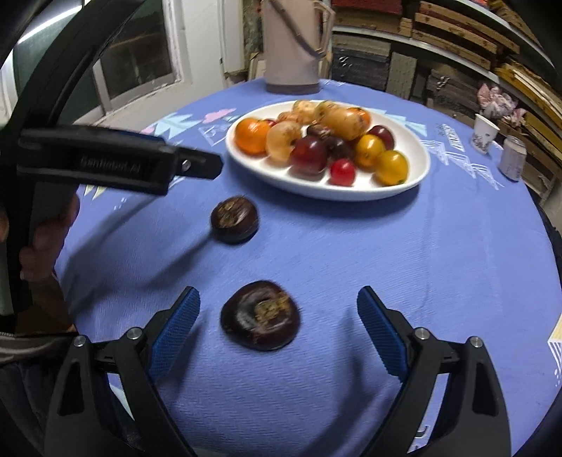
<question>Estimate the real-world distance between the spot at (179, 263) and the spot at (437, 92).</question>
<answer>154.0 cm</answer>
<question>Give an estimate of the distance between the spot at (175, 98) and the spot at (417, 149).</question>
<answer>146.5 cm</answer>
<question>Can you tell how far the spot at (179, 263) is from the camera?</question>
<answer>16.3 cm</answer>
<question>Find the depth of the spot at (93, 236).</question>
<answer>18.7 cm</answer>
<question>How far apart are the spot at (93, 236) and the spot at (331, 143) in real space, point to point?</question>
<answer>29.1 cm</answer>
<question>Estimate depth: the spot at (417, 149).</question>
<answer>22.4 cm</answer>
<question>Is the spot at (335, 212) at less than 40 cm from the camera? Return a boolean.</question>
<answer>true</answer>
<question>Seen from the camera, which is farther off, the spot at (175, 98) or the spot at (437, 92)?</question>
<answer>the spot at (175, 98)</answer>
